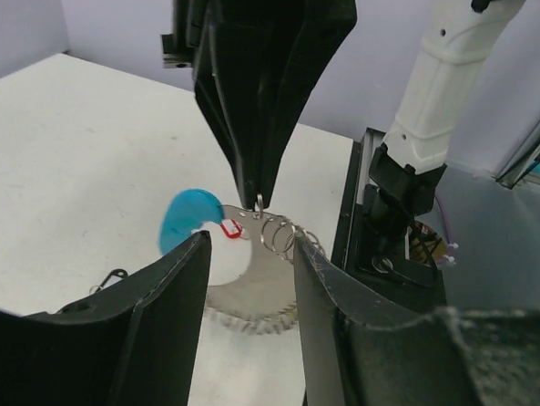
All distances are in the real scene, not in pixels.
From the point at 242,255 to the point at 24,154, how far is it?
379mm

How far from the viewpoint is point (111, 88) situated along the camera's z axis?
73.4cm

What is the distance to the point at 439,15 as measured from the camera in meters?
0.335

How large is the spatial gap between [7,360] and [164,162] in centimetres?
57.5

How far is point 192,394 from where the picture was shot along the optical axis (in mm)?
342

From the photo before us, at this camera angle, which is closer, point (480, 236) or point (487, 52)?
point (487, 52)

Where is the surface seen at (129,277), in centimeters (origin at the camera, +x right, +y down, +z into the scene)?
(-3.8, 2.0, 9.5)

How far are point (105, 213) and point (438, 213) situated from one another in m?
0.539

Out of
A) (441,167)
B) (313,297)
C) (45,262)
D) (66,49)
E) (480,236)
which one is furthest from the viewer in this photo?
(66,49)

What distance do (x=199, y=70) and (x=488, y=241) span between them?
23.08 inches

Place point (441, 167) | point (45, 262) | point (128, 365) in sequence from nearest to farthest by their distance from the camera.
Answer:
point (128, 365) → point (45, 262) → point (441, 167)

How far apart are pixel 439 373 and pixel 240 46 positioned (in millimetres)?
131

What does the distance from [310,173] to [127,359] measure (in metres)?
0.587

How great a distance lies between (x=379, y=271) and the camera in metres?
0.489

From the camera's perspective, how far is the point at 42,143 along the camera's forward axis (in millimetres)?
567

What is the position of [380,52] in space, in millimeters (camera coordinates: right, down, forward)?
(211, -288, 684)

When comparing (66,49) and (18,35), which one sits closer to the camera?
(18,35)

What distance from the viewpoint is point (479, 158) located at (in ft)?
2.453

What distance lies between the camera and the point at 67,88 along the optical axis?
703 mm

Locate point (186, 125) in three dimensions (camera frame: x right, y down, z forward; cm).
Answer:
(-16.0, -14.8, 68.1)

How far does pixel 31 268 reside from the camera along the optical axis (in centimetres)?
40.5

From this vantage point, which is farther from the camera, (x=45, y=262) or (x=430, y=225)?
(x=430, y=225)

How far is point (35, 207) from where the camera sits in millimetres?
471
